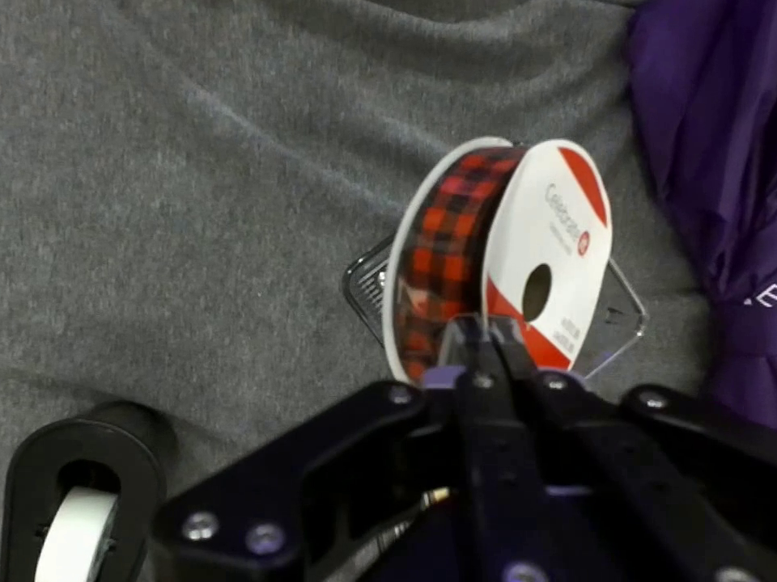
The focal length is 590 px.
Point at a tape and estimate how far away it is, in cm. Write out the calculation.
Location: (74, 550)
Edge pixels: (48, 530), (106, 547)
Apparent size = sqrt((106 - 48)^2 + (547 - 530)^2) = 60 px
Actual size ≈ 2.4 cm
Depth = focal length * actual size / apparent size = 590 * 2.4 / 60 = 23.6 cm
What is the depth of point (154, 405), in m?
0.306
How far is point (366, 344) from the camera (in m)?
0.320
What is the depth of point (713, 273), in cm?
32.0
